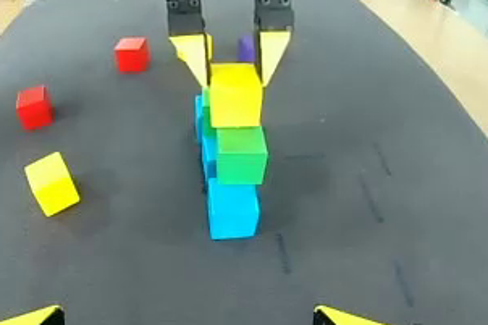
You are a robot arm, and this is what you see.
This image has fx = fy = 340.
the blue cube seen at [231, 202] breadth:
3.1 cm
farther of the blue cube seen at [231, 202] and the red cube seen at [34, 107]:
the red cube
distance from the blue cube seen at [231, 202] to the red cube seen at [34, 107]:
21.7 cm
